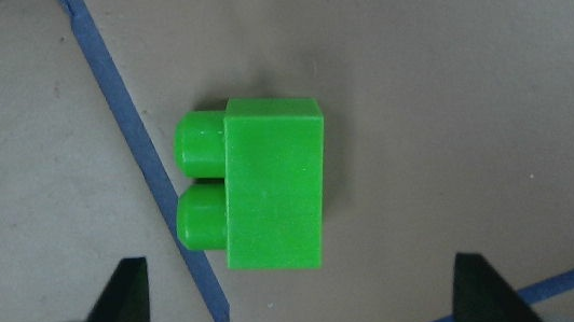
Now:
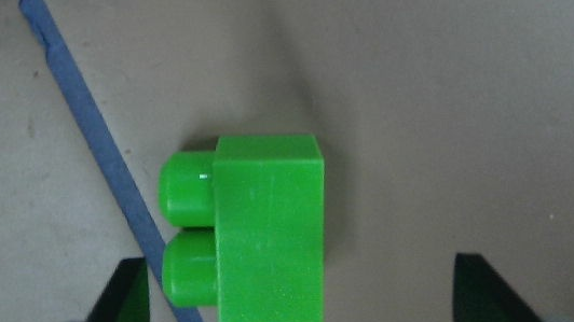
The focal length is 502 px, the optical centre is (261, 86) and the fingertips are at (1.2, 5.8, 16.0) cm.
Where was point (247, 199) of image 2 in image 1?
[254, 154]
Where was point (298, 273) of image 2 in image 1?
[299, 219]
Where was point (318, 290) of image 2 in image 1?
[317, 235]
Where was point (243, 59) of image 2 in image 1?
[251, 28]
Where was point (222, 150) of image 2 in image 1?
[232, 110]
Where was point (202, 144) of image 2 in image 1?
[213, 105]
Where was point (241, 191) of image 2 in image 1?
[248, 146]
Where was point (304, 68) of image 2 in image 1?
[307, 37]
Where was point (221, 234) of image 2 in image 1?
[231, 184]
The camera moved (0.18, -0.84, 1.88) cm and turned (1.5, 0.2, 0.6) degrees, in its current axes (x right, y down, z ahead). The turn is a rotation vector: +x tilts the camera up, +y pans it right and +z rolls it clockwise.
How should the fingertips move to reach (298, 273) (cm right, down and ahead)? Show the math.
Match in image 1: (299, 219)
Lens distortion: small
Without the rotation = (299, 219) rotated by (-1.5, -0.2, -0.6) degrees = (299, 233)
Parallax in y = 233 - 273 = -40 px
Pixels from centre = 233 - 86 = 147 px
Depth = (focal length * move down - pixels from centre * move ahead) / parallax = (502 * (-0.84) - 147 * 1.88) / (-40) = (-421.68 - 276.36) / (-40) = -698.04 / (-40) = 17.5 cm
Right of the camera = (x - centre x) * depth / focal length = (298 - 261) * 17.5 / 502 = 1.3 cm
Down from the camera = (y - centre y) * depth / focal length = (273 - 86) * 17.5 / 502 = 6.5 cm
From the fingertips = (right, down, depth) - fingertips = (1.3, 6.5, 17.5) - (1.2, 5.8, 16.0) = (0.1, 0.7, 1.5) cm
Would the fingertips close on that exact spot? maybe
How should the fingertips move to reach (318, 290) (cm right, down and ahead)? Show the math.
Match in image 1: (317, 235)
Lens distortion: small
Without the rotation = (317, 235) rotated by (-1.5, -0.2, -0.6) degrees = (317, 249)
Parallax in y = 249 - 290 = -41 px
Pixels from centre = 249 - 86 = 163 px
Depth = (focal length * move down - pixels from centre * move ahead) / parallax = (502 * (-0.84) - 163 * 1.88) / (-41) = (-421.68 - 306.44) / (-41) = -728.12 / (-41) = 17.8 cm
Right of the camera = (x - centre x) * depth / focal length = (318 - 261) * 17.8 / 502 = 2.0 cm
Down from the camera = (y - centre y) * depth / focal length = (290 - 86) * 17.8 / 502 = 7.2 cm
From the fingertips = (right, down, depth) - fingertips = (2.0, 7.2, 17.8) - (1.2, 5.8, 16.0) = (0.8, 1.4, 1.8) cm
Would the fingertips close on that exact spot? no
